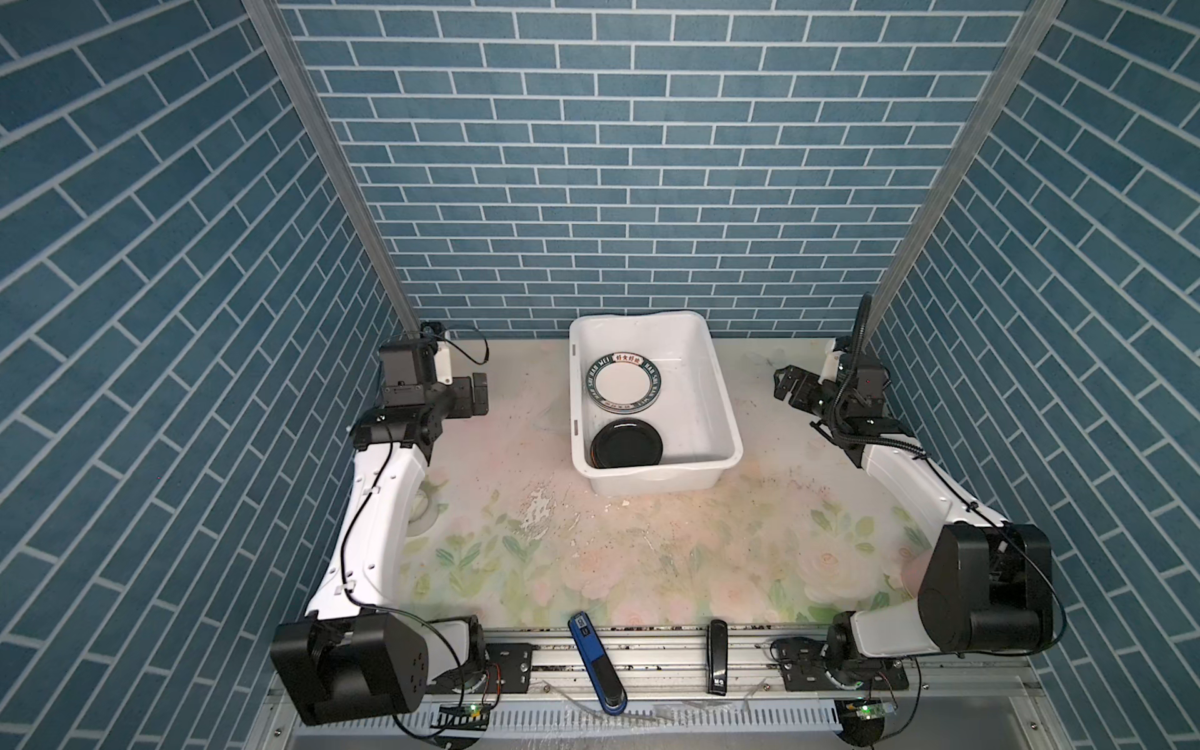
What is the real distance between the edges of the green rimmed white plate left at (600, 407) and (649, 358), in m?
0.186
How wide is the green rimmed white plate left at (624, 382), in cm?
18.6
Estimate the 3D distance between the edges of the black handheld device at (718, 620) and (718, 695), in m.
0.104
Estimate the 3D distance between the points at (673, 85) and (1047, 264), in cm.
67.1
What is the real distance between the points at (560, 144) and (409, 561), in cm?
84.2
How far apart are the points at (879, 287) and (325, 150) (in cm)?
124.2
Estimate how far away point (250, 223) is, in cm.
69.6
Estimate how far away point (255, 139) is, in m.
0.712
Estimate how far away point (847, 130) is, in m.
0.862
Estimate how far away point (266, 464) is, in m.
0.721
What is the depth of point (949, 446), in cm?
94.0
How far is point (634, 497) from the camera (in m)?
0.950
